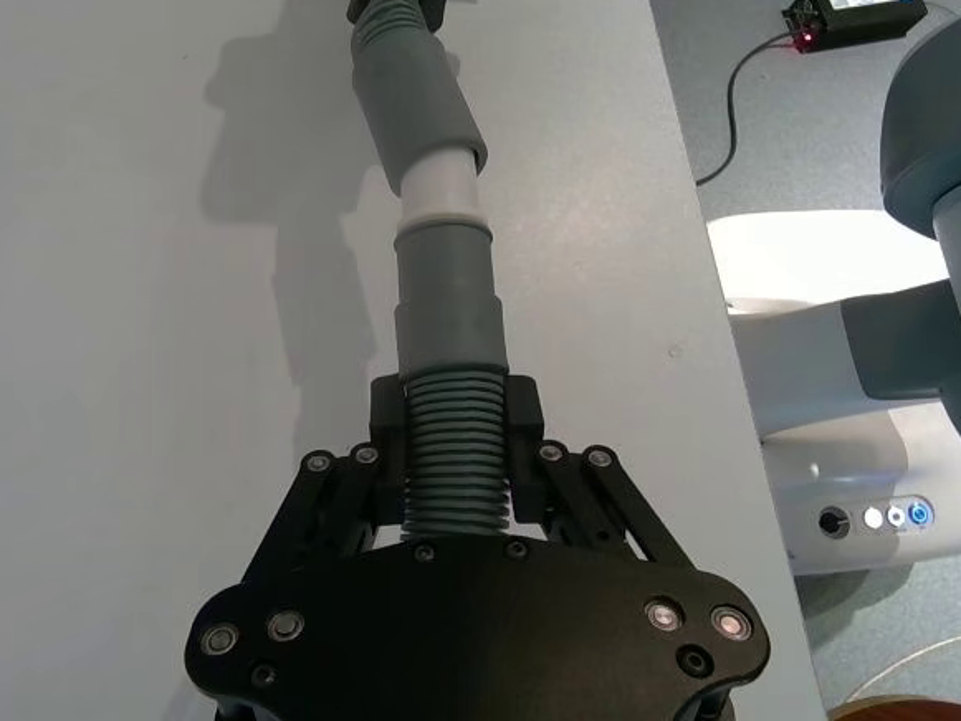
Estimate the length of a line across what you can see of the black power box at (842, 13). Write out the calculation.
True size ~ 24.9 cm
Opposite edges: (785, 22), (921, 1)
Size in pixels = sqrt((921 - 785)**2 + (22 - 1)**2) = 138 px
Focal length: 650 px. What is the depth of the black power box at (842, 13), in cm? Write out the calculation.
Distance = focal length * true size / size in pixels = 650 * 24.9 / 138 = 117.3 cm
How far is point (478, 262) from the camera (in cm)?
16.9
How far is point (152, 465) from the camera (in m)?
0.218
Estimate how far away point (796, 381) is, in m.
0.619
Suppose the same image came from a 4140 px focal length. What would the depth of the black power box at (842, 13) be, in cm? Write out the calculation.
Distance = focal length * true size / size in pixels = 4140 * 24.9 / 138 = 747.0 cm
